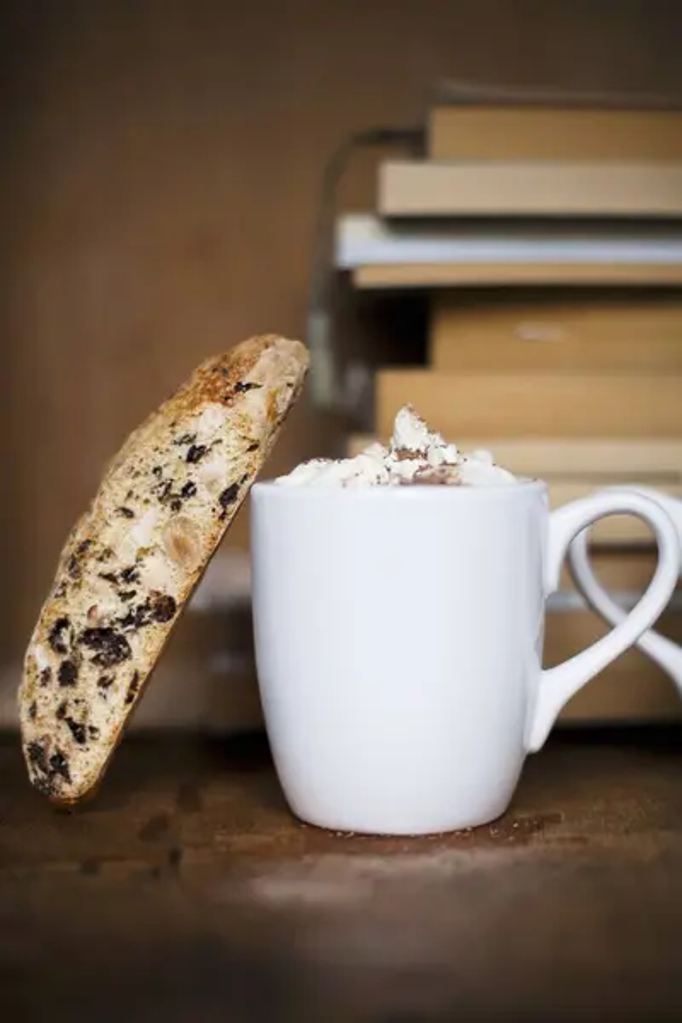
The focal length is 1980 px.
1. Determine the distance from the whipped cream topping at (404, 462) to the mug rim at (401, 490). Report lengths in centimetres.
About 2.0 cm apart.
2. Next: point (125, 297) or the mug rim, which is closer to the camera?
That would be the mug rim.
3. depth of the whipped cream topping
Report lengths in centimetres.
It's roughly 56.3 cm from the lens.
4. Estimate, in the real 3D scene, the distance from point (524, 875) to point (198, 498). Report lengths in centimetres.
Close to 13.7 cm.
5. Report the depth value at point (524, 524). Report lengths in centimetres.
Somewhere near 56.0 cm.
6. Report the depth value at point (524, 875). Report lengths in centimetres.
Close to 53.1 cm.
7. Is the separation between point (198, 498) and the camera under 20 cm?
No
